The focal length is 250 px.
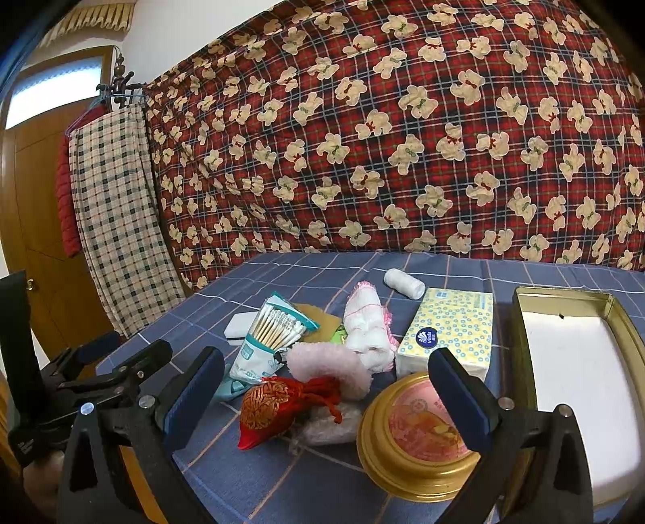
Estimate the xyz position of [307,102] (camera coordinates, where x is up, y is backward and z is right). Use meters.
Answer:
(0.391, -0.453, -0.040)

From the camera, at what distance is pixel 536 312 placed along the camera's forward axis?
0.842ft

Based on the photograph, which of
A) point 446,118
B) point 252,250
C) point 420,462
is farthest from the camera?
point 252,250

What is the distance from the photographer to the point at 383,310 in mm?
267

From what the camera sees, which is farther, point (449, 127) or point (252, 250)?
point (252, 250)

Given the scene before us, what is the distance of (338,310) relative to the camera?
391mm

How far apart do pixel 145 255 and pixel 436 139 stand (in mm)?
1072

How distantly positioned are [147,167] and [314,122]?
773mm

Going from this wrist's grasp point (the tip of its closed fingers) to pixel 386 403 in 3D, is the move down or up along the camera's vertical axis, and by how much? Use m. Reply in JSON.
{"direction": "down", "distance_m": 0.059}

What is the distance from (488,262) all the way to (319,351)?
42.8 cm

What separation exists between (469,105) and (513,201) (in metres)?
0.211

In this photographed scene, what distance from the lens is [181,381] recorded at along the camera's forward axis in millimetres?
75

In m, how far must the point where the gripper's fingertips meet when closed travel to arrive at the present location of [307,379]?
0.104

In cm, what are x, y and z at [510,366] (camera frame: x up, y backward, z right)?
(-10.2, -21.3, 21.4)

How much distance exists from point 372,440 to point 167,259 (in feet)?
3.417

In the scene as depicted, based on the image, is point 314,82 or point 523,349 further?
point 314,82

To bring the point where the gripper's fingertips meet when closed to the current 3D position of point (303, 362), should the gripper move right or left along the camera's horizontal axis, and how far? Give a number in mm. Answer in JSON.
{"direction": "left", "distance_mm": 21}

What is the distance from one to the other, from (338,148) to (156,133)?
82.2 cm

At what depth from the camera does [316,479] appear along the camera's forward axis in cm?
15.8

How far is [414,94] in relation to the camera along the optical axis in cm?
35.5

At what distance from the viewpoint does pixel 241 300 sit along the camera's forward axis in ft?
1.585

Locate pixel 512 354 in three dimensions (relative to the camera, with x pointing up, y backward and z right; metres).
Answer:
(-0.092, -0.223, 0.224)

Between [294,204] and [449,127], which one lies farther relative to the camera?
[294,204]

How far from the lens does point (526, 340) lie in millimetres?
181

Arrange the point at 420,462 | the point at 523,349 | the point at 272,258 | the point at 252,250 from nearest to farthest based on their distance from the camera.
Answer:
the point at 420,462 < the point at 523,349 < the point at 272,258 < the point at 252,250

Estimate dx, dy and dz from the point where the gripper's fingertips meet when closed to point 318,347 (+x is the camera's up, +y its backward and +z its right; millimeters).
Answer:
(-27, -90, -8)

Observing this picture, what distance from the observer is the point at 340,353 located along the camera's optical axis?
20.9cm
